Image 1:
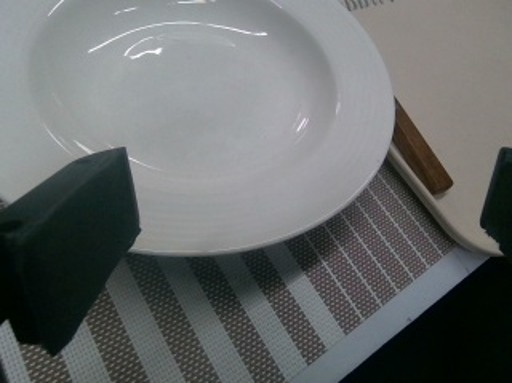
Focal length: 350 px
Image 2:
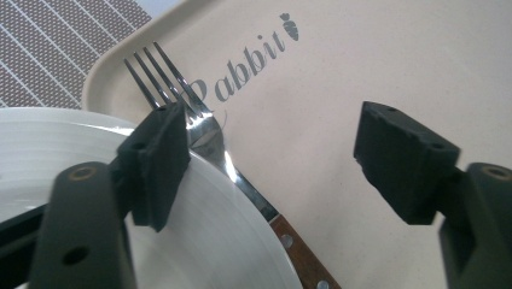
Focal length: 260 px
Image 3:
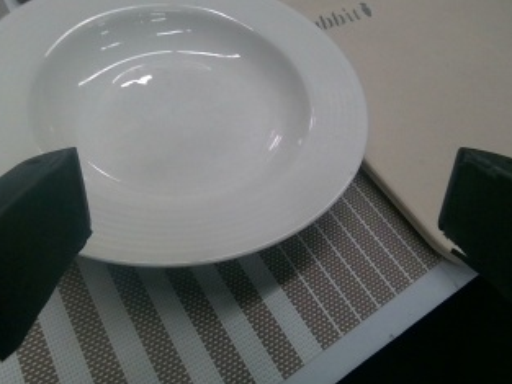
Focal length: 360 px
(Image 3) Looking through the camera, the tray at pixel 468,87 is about 277 mm away.
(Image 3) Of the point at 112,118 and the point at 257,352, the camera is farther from the point at 112,118.
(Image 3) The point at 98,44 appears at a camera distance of 217 mm.
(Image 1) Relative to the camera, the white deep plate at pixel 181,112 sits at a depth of 192 mm.
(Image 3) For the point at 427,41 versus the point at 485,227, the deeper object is the point at 427,41.
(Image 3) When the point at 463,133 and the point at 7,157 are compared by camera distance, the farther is the point at 463,133.
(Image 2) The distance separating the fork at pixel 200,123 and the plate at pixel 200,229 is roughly 58 mm.
